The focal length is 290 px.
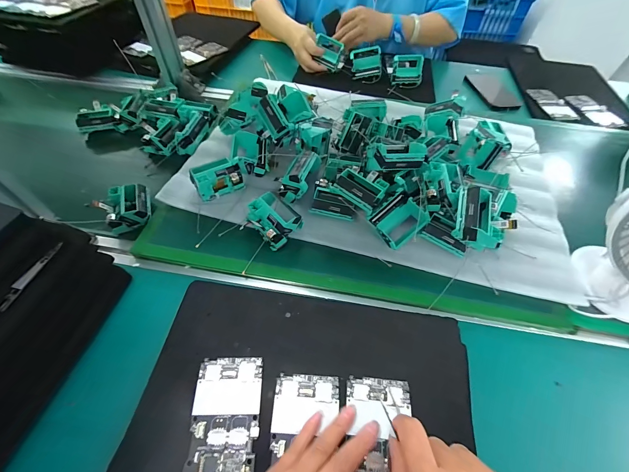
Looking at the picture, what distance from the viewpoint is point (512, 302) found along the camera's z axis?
388 millimetres

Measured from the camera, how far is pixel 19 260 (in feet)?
0.836

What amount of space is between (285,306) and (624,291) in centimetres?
43.1

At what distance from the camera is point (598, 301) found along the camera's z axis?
38.2cm

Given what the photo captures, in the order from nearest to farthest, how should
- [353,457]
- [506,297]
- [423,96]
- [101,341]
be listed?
[353,457]
[101,341]
[506,297]
[423,96]

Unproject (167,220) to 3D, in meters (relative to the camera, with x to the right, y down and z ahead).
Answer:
(-0.220, -0.024, 0.435)

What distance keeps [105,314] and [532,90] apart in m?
0.997

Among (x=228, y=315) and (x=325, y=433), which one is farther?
(x=228, y=315)

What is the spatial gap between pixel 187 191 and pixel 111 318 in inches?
8.19

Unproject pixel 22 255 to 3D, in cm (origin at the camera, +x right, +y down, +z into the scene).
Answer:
(-25.9, 1.7, 25.7)

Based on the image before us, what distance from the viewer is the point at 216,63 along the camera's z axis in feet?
2.310

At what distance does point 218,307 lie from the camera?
1.174 ft

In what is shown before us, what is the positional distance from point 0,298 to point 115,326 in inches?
4.92

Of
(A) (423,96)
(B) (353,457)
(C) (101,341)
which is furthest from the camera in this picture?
(A) (423,96)

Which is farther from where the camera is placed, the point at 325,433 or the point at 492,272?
the point at 492,272

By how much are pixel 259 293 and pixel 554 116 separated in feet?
2.517

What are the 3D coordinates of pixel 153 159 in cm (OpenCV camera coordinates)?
(-30.6, -14.5, 55.3)

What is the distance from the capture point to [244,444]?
28.1cm

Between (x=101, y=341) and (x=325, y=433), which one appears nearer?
(x=325, y=433)

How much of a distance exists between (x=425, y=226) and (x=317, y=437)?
0.947 feet

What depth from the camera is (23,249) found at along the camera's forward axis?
258 millimetres

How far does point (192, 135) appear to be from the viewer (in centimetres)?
52.6

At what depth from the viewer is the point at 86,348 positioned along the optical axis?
1.112 ft
